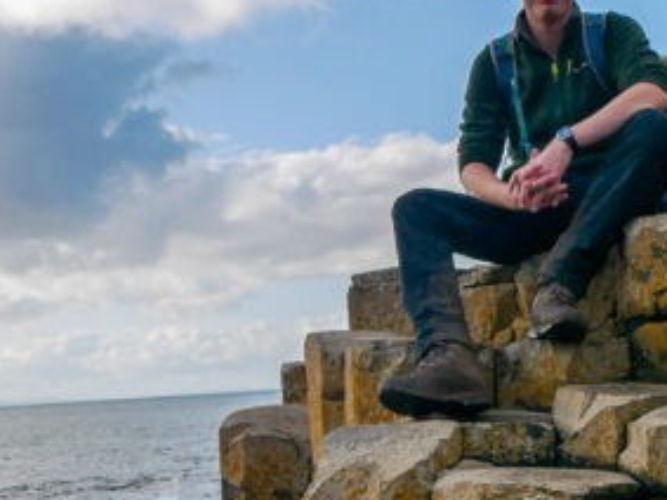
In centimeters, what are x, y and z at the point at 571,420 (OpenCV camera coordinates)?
(107, 77, 514)

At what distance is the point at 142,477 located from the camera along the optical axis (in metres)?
48.9

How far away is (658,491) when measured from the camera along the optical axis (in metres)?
4.59

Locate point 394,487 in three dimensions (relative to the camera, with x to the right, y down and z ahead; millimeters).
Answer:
(262, 1005, 4904)

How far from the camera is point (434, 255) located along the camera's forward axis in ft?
18.9

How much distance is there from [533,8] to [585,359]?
180 centimetres

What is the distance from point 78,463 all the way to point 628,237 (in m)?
61.0

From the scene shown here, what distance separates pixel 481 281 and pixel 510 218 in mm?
452

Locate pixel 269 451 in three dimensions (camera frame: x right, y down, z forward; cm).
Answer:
(-37, 122, 707)

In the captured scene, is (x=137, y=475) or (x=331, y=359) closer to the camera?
(x=331, y=359)

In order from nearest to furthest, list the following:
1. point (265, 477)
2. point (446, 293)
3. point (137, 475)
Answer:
point (446, 293)
point (265, 477)
point (137, 475)

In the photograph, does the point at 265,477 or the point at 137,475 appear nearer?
the point at 265,477

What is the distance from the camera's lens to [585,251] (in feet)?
18.1

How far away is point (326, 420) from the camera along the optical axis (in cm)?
659

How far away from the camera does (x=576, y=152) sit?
5843mm

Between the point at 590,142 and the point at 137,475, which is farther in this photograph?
the point at 137,475

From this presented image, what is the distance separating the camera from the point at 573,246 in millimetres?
5505

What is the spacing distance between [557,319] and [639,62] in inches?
58.5

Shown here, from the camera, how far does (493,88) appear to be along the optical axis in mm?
6172

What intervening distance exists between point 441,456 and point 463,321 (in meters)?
0.83

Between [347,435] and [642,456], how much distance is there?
54.3 inches

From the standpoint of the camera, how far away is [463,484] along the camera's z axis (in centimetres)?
466

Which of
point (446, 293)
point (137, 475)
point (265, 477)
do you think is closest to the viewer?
point (446, 293)
